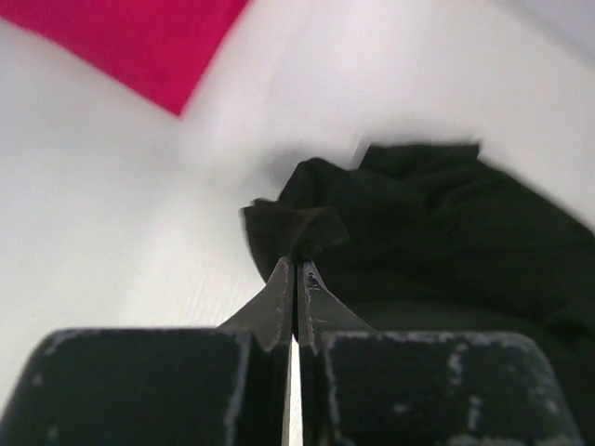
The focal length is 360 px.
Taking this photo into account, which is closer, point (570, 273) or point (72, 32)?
point (72, 32)

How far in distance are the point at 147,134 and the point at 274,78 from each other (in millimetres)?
116

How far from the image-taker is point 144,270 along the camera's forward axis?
0.29m

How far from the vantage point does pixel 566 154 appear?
402 mm

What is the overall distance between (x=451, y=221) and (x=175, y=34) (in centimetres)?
26.6

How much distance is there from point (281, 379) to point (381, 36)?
36.0 cm

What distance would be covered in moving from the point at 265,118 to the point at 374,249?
14.5cm

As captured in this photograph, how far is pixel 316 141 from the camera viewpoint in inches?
12.84

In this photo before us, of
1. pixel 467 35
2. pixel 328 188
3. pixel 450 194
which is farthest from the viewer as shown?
pixel 467 35

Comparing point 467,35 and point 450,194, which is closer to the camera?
point 450,194

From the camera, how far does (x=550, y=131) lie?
39.6cm

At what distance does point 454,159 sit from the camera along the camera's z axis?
30.9 cm

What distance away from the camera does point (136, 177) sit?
28.9 centimetres

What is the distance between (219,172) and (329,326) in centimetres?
24.4

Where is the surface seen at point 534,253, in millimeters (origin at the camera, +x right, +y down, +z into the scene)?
(217, 25, 329)

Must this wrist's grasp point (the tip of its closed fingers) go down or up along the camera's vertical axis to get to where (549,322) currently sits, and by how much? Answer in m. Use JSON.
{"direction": "down", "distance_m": 0.067}

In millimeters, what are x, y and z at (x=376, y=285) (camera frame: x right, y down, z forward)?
(61, 46, 278)

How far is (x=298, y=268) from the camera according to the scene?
0.453 feet

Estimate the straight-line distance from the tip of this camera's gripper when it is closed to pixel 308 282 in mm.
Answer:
30

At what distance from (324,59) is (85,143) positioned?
21.0cm

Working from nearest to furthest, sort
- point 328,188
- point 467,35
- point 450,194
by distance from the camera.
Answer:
point 328,188 → point 450,194 → point 467,35

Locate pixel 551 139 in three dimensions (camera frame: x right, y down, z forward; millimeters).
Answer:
(281, -94, 396)

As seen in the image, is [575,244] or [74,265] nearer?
[74,265]

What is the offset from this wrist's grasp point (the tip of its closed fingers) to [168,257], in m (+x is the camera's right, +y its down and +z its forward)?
(-0.100, 0.008, 0.147)

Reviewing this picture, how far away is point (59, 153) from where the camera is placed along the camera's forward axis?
27.3 cm

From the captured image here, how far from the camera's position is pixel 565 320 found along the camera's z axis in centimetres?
32.0

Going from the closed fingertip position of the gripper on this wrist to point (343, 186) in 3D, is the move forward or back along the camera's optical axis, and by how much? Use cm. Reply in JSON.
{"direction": "forward", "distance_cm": 11.3}
